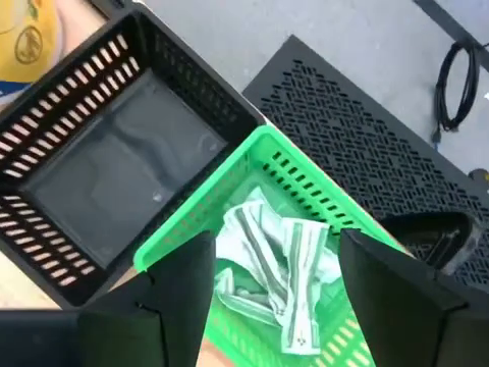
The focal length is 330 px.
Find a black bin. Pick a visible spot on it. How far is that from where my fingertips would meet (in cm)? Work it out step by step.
Where the fingertips would meet: at (277, 241), depth ≈ 10.9 cm
Black bin: at (105, 178), depth ≈ 23.2 cm
Forward = object depth - fingertip depth = 23.2 - 10.9 = 12.3 cm
Right of the fingertips ≈ -11.0 cm
Down from the fingertips ≈ -2.3 cm
Distance = √(forward² + right² + down²) = √(12.3² + (-11.0)² + (-2.3)²) = 16.7 cm
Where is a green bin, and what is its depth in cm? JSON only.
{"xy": [241, 194], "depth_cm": 24.1}
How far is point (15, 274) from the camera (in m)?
0.219
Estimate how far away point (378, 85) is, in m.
1.165
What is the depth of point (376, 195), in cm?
54.7
